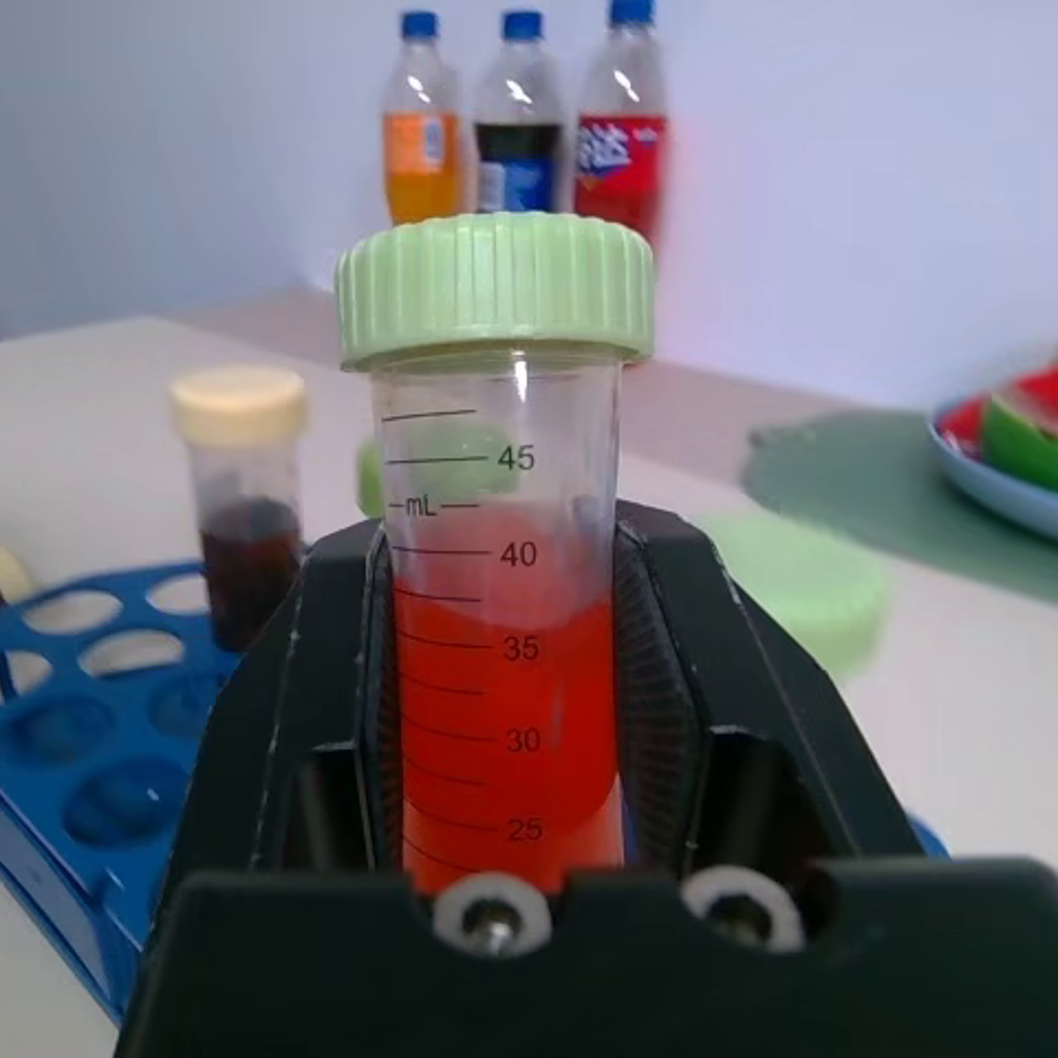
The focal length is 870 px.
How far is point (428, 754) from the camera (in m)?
0.092
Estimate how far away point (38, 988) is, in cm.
20.2
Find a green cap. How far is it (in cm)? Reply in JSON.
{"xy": [488, 276], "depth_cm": 7.6}
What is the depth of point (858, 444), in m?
0.516
